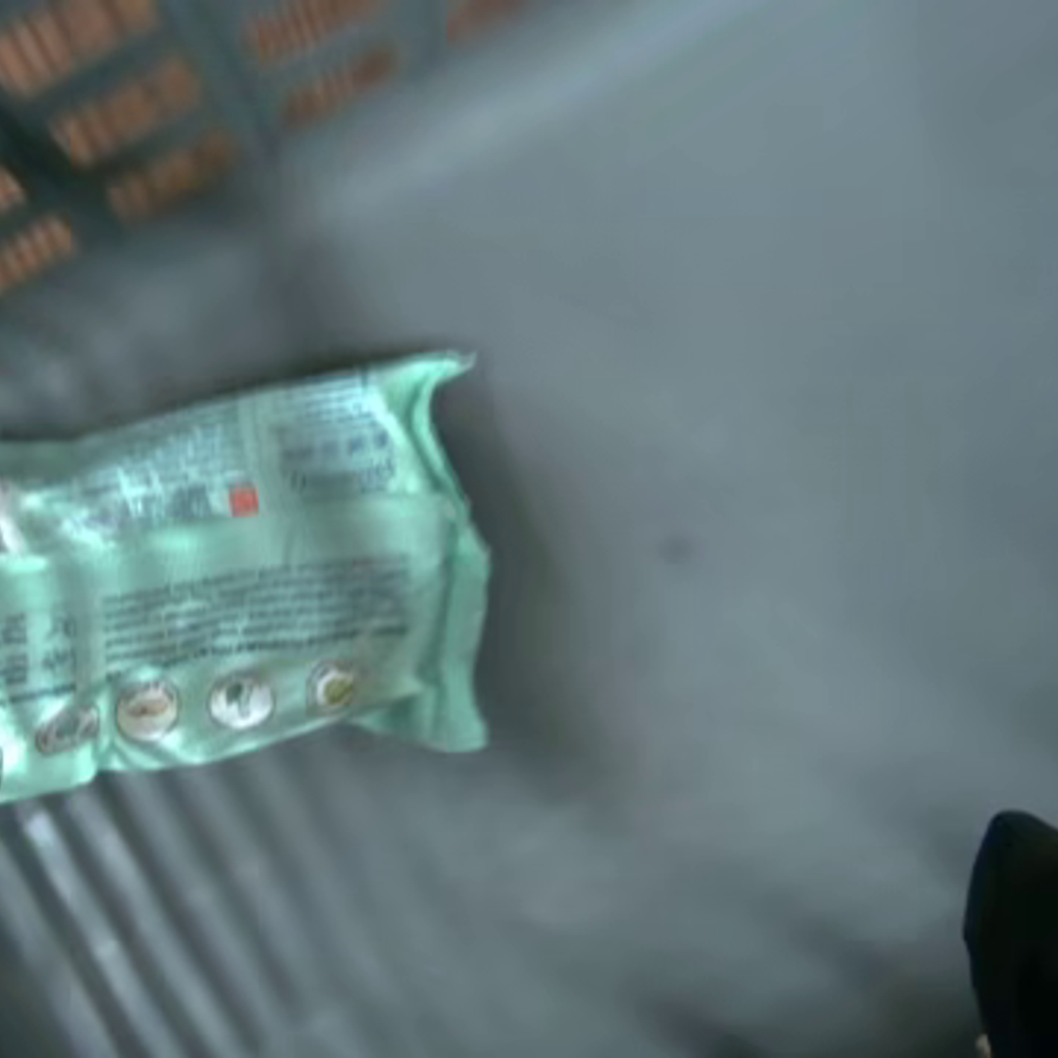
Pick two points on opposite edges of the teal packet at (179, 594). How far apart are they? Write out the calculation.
Physical size ≈ 6.8 cm
Endpoints: (157, 420), (201, 763)
Apparent size = √((201 - 157)² + (763 - 420)²) = 346 px
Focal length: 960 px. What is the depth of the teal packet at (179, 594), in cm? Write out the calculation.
Distance = focal length · physical size / apparent size = 960 · 6.8 / 346 = 18.9 cm
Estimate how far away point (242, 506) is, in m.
0.19
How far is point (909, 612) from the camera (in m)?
0.21
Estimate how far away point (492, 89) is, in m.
0.20
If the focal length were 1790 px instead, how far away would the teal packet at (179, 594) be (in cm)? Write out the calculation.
Distance = focal length · physical size / apparent size = 1790 · 6.8 / 346 = 35.2 cm
